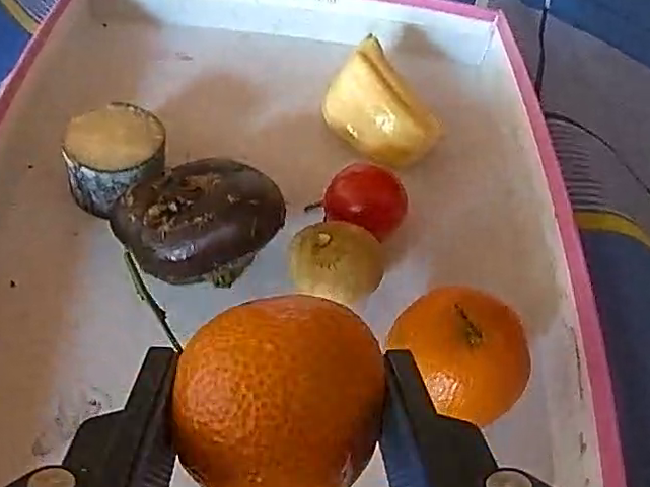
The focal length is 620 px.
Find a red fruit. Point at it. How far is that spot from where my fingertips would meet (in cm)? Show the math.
Where the fingertips would meet: at (275, 363), depth ≈ 13.1 cm
Red fruit: at (368, 196), depth ≈ 19.3 cm
Forward = object depth − fingertip depth = 19.3 − 13.1 = 6.2 cm
Right of the fingertips ≈ 2.9 cm
Down from the fingertips ≈ -3.6 cm
Straight-line distance = √(forward² + right² + down²) = √(6.2² + 2.9² + (-3.6)²) = 7.7 cm
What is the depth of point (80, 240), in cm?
19.6
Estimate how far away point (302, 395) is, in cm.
9.7
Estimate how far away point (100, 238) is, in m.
0.198
